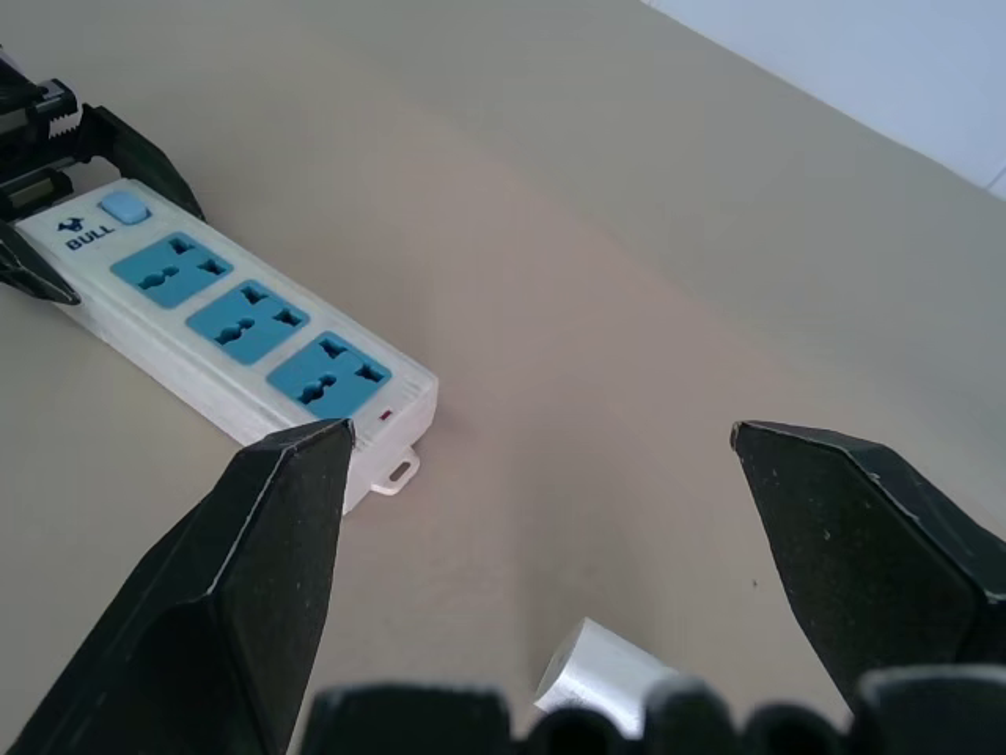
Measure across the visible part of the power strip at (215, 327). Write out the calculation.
Real span ≈ 17.5 cm
Edge pixels: (43, 212), (418, 462)
Span in the image = sqrt((418 - 43)^2 + (462 - 212)^2) = 451 px
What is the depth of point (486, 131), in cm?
42.3
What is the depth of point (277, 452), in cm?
7.7
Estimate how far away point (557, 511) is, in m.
0.249
